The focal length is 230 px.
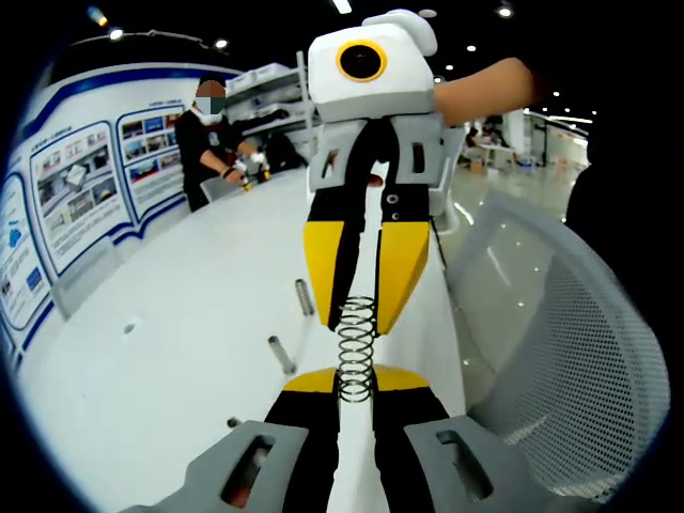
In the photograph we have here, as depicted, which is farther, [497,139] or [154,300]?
[497,139]

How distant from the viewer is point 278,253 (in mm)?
491

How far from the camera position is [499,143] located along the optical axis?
401.9 centimetres

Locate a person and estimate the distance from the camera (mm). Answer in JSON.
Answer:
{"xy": [208, 150], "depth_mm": 1167}

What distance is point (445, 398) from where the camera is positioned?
18.8cm

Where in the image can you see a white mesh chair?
[556,342]

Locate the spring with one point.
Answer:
(355, 346)

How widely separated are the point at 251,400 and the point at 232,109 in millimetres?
3509

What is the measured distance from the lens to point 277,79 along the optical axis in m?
1.710

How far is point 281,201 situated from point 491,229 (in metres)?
0.794

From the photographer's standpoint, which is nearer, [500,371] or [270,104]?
[500,371]

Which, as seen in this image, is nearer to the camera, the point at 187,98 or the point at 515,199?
the point at 515,199

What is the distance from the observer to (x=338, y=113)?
0.410 feet

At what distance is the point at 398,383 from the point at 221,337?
0.301 meters

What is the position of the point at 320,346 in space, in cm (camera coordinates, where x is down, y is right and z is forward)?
(10.5, -3.5, 26.8)

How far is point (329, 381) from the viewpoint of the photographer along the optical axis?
0.287ft

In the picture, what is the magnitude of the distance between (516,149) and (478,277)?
6.431 m

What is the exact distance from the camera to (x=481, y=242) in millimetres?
299

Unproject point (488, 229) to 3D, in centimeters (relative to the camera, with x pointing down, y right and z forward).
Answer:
(-4.9, 20.9, 28.7)

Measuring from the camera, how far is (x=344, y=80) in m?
0.101
